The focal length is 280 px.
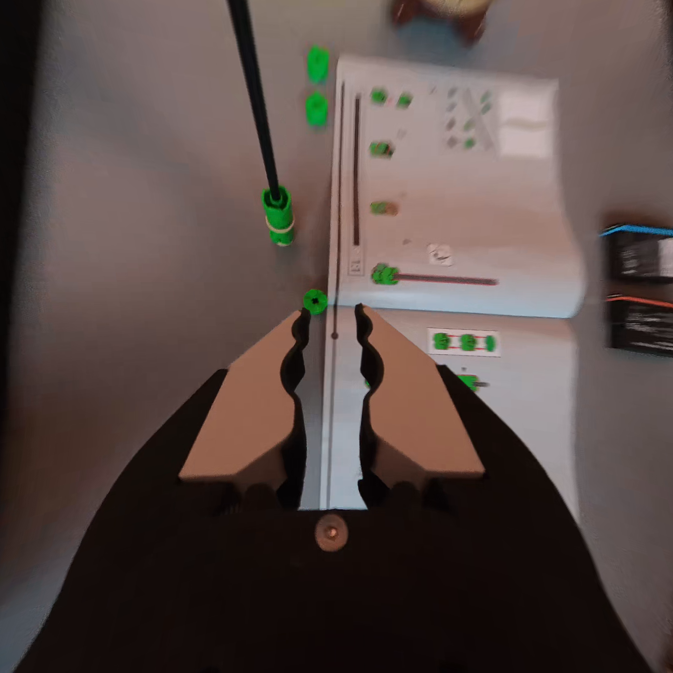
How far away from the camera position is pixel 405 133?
214mm

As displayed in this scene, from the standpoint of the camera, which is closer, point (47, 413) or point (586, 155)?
point (47, 413)

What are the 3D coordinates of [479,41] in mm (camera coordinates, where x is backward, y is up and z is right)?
(-228, 238, 115)

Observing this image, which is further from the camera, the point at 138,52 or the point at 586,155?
the point at 586,155

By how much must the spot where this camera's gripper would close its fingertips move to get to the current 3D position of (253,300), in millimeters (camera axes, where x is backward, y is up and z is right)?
(-39, 11, -55)

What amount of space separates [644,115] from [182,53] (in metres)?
0.369

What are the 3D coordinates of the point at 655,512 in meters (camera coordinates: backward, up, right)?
(-0.197, -0.123, 0.223)

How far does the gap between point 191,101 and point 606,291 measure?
0.337 meters

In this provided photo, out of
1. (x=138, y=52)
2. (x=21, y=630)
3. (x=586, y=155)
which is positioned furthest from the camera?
(x=586, y=155)

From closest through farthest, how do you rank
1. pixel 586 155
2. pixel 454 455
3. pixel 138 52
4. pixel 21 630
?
pixel 454 455 → pixel 21 630 → pixel 138 52 → pixel 586 155

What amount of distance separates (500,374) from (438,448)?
0.512 ft

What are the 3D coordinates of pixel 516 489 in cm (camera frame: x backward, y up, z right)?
(-6.0, -3.3, 3.9)

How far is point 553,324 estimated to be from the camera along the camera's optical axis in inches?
8.02

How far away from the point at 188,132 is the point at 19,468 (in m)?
0.242

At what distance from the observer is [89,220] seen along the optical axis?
7.44 inches

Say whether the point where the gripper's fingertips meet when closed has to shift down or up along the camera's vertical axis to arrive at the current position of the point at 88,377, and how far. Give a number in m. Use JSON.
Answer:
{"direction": "down", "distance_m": 0.039}

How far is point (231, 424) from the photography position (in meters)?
0.075

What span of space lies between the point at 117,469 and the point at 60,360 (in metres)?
0.078

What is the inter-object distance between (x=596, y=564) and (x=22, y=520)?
1.201ft

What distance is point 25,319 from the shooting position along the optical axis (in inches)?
7.06

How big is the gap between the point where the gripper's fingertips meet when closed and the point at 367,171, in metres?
0.123

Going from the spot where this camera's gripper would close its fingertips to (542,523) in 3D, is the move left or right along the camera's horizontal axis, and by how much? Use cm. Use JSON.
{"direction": "right", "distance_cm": 4.2}

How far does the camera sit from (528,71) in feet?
0.751

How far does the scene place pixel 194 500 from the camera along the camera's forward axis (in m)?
0.059

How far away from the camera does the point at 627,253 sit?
0.678 ft

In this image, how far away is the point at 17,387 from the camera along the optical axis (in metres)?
0.175

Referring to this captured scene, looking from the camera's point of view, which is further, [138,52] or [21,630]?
[138,52]
